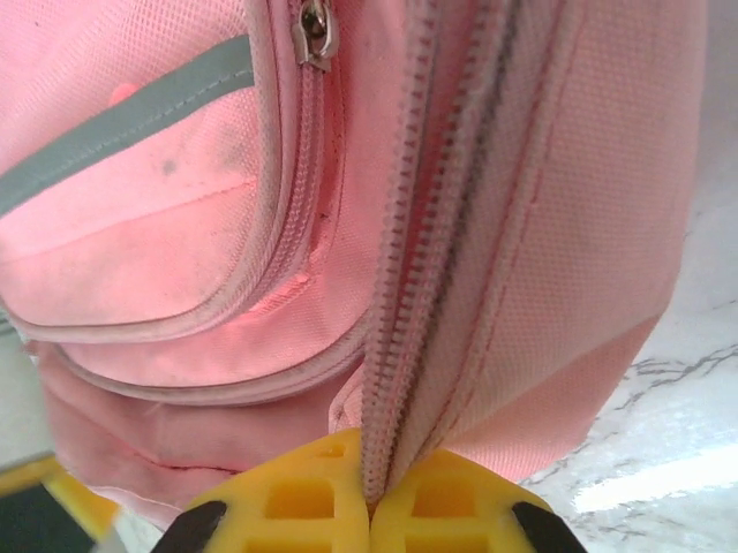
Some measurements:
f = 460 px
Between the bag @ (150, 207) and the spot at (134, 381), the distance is 82 mm.
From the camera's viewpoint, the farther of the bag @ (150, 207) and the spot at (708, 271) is the bag @ (150, 207).
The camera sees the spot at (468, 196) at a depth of 63 mm.
